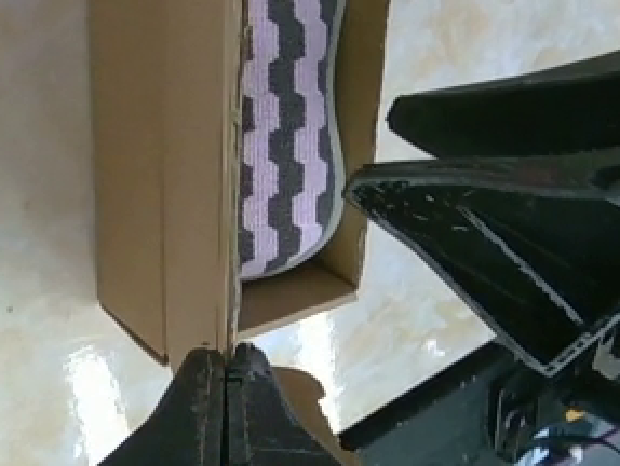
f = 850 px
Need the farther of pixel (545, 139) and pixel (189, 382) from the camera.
The farther one is pixel (545, 139).

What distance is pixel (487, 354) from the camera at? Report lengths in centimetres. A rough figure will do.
That's 55 cm.

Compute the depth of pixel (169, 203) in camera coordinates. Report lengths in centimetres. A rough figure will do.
The camera is 26 cm from pixel (169, 203).

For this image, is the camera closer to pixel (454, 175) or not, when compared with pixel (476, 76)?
Yes.

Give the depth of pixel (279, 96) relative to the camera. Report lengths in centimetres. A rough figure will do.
Maybe 30 cm.

